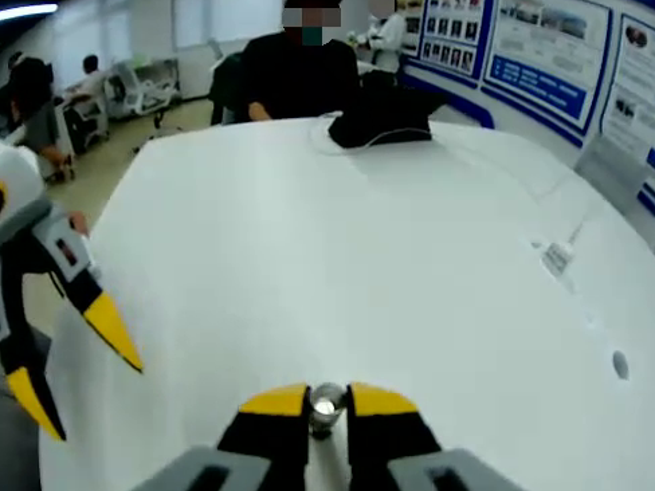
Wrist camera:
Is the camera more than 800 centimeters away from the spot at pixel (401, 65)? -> No
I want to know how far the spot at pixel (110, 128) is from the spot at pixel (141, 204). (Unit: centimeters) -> It comes to 462.6 centimeters.
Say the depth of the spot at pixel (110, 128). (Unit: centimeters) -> Roughly 318.8 centimeters.
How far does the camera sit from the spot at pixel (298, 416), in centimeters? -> About 7.5 centimeters.
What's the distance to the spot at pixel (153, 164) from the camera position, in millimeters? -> About 419 millimeters from the camera.
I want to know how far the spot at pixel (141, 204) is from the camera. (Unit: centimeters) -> 32.8 centimeters.
